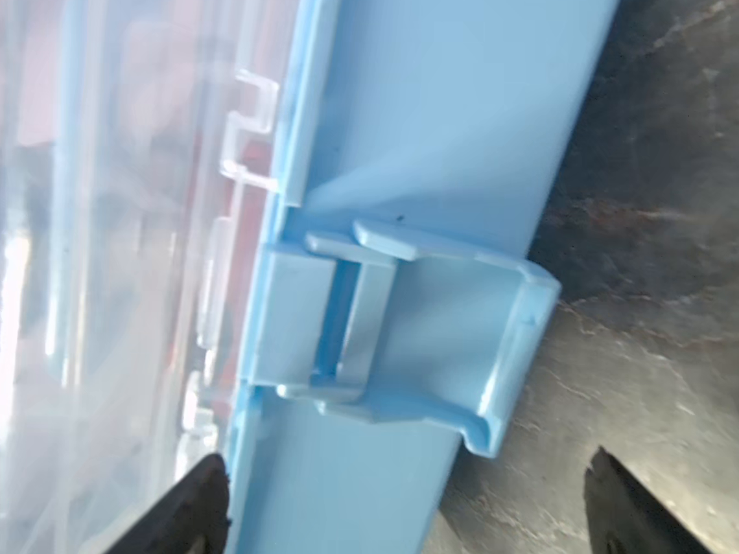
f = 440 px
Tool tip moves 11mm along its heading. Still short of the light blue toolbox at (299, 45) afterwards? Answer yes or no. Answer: yes
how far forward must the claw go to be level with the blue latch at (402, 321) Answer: Looks like 19mm.
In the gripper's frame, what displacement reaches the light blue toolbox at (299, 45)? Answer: Move the gripper 20mm to the left, 81mm up and 26mm forward.
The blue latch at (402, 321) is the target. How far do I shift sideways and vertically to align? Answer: Roughly 0mm to the left and 27mm up.
